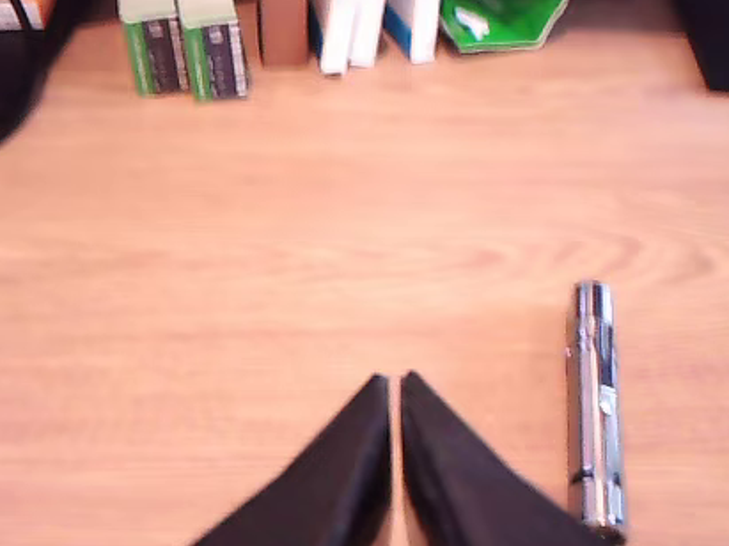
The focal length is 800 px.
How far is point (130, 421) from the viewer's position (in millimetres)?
286

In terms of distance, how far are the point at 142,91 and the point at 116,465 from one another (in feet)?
0.863

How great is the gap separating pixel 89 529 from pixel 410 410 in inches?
6.94

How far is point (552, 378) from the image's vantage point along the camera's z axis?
0.979 ft

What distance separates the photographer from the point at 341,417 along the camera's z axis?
11.5 cm

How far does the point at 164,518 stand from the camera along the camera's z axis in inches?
10.10

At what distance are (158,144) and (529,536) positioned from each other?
380 millimetres

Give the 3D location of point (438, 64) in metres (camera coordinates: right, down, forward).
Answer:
(0.047, -0.133, 0.503)

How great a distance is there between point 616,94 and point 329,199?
19.7 centimetres

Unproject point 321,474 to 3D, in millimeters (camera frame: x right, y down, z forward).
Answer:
(-5, 24, 98)

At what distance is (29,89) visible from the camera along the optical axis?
1.487 feet

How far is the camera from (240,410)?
289 mm

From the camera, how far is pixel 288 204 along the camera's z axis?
1.262 ft

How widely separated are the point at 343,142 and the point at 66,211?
14.4cm

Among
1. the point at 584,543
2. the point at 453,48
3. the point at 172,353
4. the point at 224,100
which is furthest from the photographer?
the point at 453,48

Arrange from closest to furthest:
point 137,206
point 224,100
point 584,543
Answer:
point 584,543 → point 137,206 → point 224,100

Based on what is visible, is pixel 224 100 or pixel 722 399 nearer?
pixel 722 399

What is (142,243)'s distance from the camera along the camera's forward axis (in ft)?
1.192

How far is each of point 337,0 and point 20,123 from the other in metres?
0.192

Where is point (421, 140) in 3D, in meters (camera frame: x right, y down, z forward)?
(0.031, -0.072, 0.430)

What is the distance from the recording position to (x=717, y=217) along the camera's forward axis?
37.4 centimetres

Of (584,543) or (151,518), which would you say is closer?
(584,543)
